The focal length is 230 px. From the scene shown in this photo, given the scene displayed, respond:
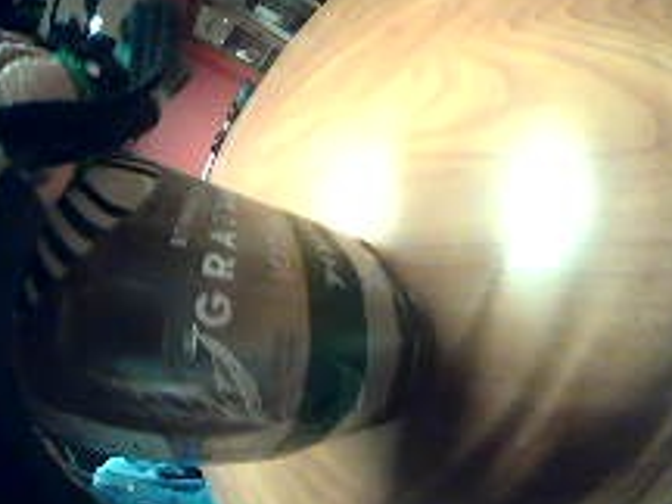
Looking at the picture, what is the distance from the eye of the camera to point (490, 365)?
50 millimetres

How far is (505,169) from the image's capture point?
2.17 inches

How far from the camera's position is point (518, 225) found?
0.051 meters

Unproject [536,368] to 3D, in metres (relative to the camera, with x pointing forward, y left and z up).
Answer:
(0.041, -0.047, -0.030)

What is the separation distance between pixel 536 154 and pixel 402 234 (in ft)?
0.170

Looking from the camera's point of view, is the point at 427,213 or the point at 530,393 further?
the point at 427,213

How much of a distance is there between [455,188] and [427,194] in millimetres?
11

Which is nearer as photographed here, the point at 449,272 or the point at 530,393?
the point at 530,393

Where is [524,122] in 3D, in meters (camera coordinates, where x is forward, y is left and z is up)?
(0.051, -0.058, 0.040)

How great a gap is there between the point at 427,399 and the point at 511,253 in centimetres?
4.9

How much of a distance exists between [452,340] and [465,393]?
0.052ft

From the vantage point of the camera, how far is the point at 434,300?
6.8cm

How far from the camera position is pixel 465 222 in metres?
0.064

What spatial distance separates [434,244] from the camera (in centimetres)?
7.2

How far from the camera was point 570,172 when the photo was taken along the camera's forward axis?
4.0 cm

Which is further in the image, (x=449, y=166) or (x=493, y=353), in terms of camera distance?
(x=449, y=166)

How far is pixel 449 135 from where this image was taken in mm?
74

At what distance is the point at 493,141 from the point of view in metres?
0.060

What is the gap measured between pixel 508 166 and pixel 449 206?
0.023 metres

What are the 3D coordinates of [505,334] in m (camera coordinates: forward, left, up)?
(0.049, -0.042, -0.022)

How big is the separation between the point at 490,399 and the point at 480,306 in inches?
1.02
